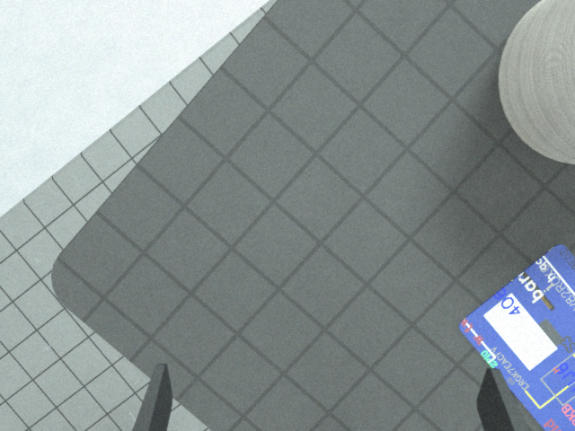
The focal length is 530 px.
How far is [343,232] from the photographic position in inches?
8.50

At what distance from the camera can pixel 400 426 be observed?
22.5 centimetres

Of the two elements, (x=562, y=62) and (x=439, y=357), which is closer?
(x=562, y=62)

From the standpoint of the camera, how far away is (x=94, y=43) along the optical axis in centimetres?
111.8

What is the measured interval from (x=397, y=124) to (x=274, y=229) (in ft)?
0.212

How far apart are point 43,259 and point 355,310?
5.12 inches

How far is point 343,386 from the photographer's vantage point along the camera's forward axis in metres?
0.223

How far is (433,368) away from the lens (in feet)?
0.727

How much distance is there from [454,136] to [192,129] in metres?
0.104

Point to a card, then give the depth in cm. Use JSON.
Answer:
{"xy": [534, 338], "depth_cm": 21.9}

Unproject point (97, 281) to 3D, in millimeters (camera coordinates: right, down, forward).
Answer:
(-78, 27, 219)

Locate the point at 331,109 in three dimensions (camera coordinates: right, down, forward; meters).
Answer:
(0.017, -0.042, 0.210)

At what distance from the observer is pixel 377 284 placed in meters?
0.218

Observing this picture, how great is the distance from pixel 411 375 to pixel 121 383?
12.2 centimetres

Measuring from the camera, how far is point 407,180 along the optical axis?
8.39 inches

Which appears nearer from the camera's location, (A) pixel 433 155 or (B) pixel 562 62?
(B) pixel 562 62

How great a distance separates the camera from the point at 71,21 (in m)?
1.114

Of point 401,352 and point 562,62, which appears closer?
point 562,62
